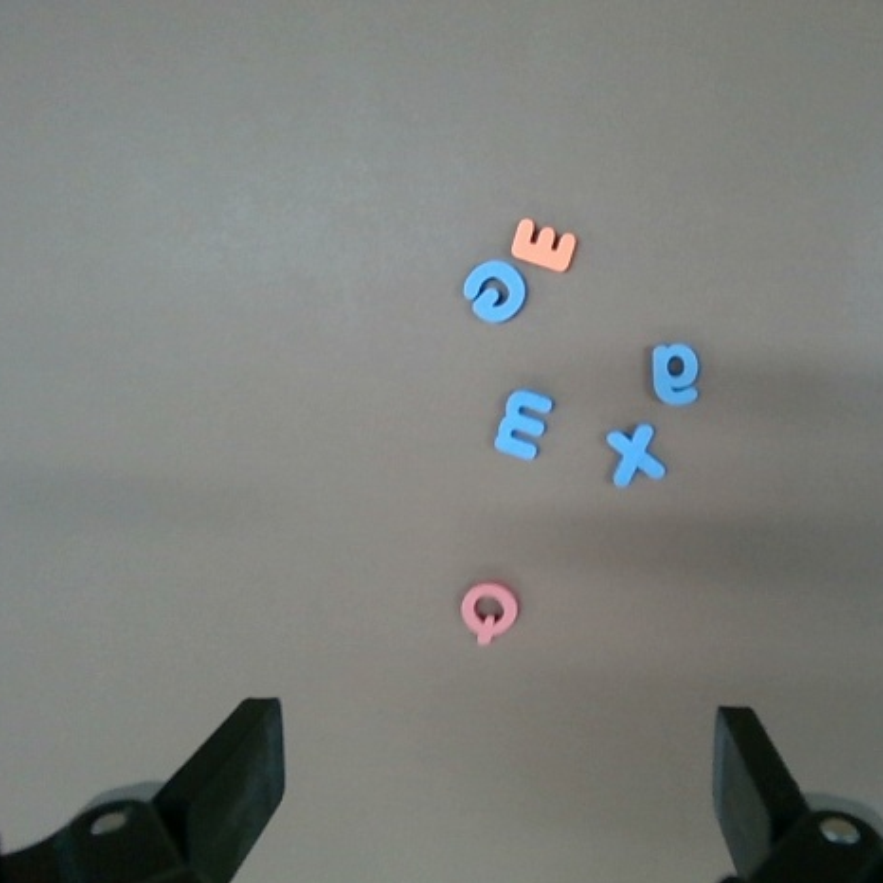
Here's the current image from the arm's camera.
[request] Can you estimate how wide the blue letter at (491, 307) actually is, in inches? Leave out the unit.
[reply] 1.3
[request] Work out how far the orange letter at (550, 251) is from the camera's viewpoint. In inches, please. Leave out the unit.
[reply] 15.5
[request] Distance of the blue letter at (491, 307) from the lens, in inches? Leave out the unit.
[reply] 15.7
